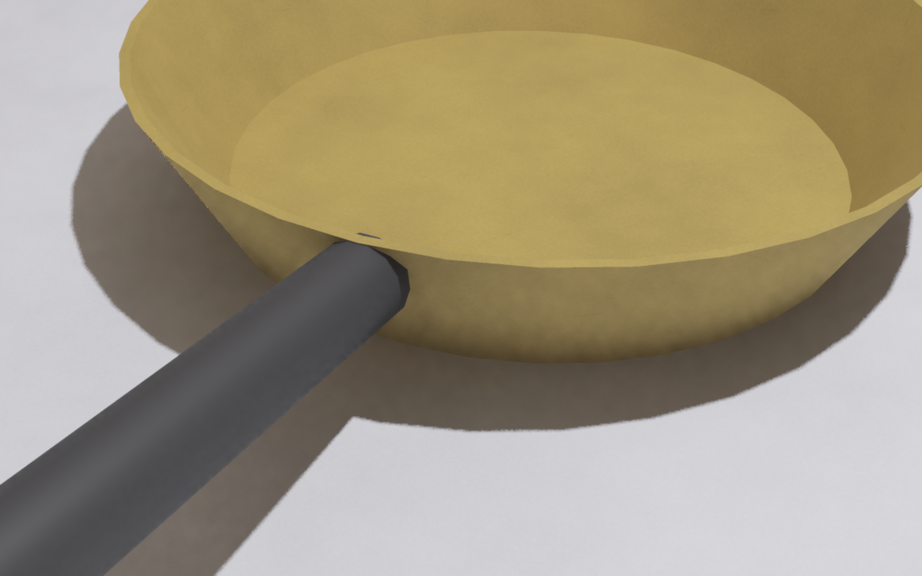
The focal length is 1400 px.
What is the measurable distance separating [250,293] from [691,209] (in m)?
0.128

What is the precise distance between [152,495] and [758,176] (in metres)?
0.243

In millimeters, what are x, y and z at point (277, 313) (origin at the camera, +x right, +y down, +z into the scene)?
(-36, 5, 277)

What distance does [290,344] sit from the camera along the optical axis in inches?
10.73

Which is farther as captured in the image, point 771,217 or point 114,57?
point 114,57

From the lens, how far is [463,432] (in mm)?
327

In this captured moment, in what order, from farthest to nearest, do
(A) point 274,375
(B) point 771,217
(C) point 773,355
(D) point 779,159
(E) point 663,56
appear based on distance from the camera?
1. (E) point 663,56
2. (D) point 779,159
3. (B) point 771,217
4. (C) point 773,355
5. (A) point 274,375

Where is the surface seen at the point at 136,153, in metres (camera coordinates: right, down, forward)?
(-0.101, -0.042, 0.434)

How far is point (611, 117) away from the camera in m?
0.448

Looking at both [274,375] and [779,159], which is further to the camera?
[779,159]

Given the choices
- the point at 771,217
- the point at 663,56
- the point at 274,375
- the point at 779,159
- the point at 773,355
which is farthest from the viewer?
the point at 663,56

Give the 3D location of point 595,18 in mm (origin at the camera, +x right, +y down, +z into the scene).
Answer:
(48, -96, 499)

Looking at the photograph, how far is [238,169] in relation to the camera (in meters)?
0.419

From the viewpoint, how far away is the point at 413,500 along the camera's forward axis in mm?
308

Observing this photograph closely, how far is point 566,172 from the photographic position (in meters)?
0.419

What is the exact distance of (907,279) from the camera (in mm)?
381

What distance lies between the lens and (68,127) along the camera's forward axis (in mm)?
448

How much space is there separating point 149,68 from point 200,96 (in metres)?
0.027

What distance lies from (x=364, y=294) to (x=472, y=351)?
5.6 cm

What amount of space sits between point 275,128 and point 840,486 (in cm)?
21.3

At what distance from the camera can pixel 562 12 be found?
50.0 cm

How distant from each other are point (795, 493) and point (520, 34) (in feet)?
0.781
